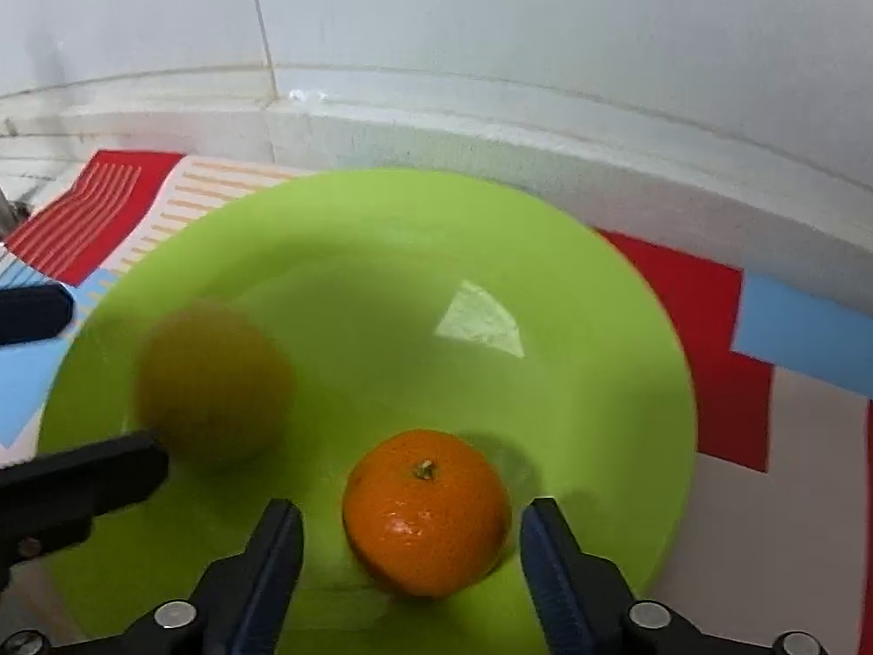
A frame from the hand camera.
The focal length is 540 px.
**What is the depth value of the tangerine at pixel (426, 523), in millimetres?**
about 116 mm

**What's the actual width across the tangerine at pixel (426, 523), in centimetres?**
about 3.9 cm

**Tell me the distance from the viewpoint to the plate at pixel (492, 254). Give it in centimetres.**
about 20.2 cm

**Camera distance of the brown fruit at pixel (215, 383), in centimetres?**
about 13.6 cm

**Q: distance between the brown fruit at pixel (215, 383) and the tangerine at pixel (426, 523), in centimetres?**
about 6.5 cm

